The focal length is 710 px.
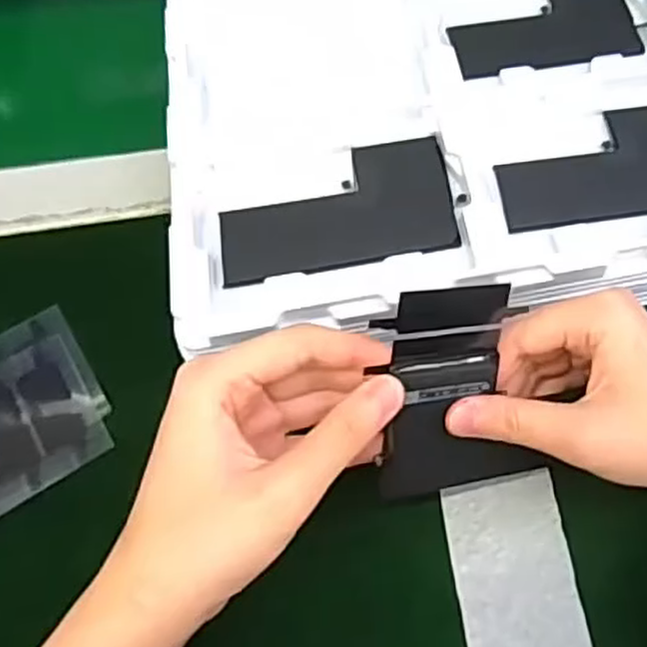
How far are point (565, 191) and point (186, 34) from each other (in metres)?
0.215

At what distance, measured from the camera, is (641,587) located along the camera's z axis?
0.965 feet

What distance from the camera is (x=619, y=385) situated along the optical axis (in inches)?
10.08

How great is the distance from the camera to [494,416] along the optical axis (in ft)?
0.881

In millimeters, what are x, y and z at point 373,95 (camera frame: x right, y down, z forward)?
(26, -119, 361)

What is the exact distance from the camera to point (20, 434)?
1.185ft

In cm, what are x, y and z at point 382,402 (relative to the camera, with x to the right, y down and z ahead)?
(2.2, 2.6, 25.7)

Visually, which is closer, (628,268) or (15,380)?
(628,268)

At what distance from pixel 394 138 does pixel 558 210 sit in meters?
0.089

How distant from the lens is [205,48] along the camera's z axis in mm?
377

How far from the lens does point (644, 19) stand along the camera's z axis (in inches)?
14.15

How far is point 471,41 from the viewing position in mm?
364

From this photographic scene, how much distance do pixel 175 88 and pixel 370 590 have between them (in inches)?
9.96

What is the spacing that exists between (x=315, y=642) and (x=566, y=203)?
21.4 centimetres

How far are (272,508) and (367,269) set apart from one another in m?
0.116

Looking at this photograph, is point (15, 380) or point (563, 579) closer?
point (563, 579)

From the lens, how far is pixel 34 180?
41.6 cm

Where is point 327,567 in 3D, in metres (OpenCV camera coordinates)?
(0.005, 0.097, 0.317)

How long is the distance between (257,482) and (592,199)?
199 millimetres

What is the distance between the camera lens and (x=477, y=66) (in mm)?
358
